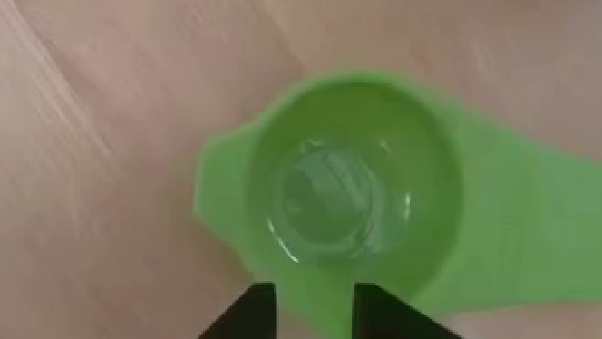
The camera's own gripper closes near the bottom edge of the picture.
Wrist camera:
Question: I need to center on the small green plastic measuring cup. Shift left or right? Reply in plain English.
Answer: The answer is right.

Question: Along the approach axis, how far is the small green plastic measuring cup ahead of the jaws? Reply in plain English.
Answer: 0.024 m along the approach axis.

